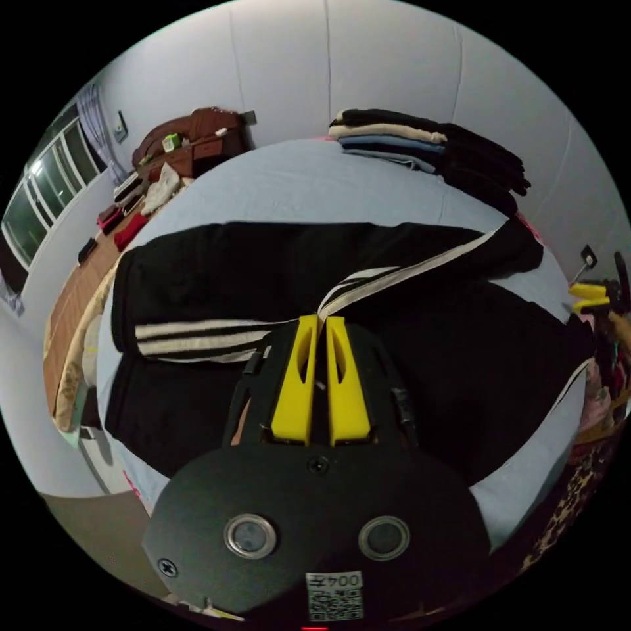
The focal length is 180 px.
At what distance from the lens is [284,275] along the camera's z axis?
0.241m

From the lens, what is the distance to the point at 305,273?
23.6cm

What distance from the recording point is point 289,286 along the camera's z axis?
23.4 cm
